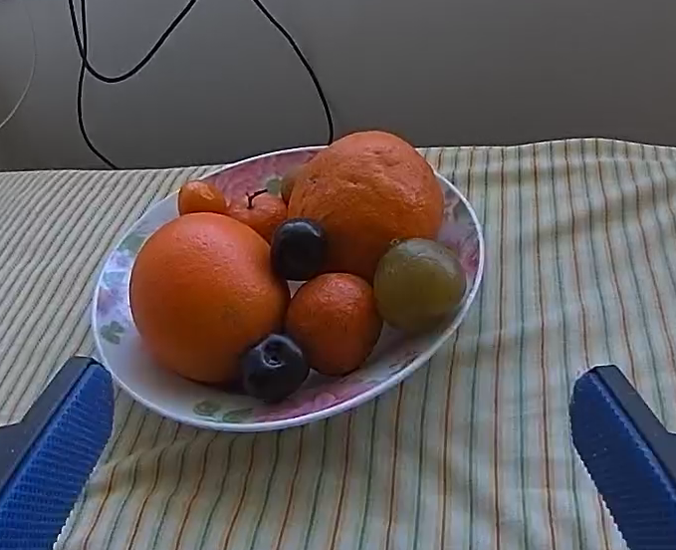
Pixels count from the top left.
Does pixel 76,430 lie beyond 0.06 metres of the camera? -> yes
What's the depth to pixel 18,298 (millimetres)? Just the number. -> 331
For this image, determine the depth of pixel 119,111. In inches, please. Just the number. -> 23.9
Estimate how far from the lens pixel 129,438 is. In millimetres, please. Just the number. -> 247
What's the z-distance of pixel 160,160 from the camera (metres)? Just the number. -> 0.640
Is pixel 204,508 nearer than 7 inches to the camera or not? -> no
